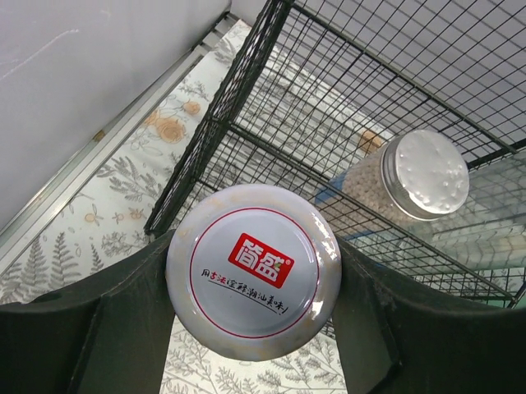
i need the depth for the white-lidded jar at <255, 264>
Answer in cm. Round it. 11 cm
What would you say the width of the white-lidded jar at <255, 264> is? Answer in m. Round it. 0.06 m
